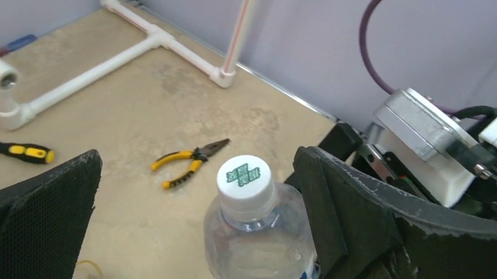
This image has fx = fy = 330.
The white cap has a width of 2.9 cm.
From the white cap near [244, 179] to the bottle near [258, 241] it is 3.6 cm.
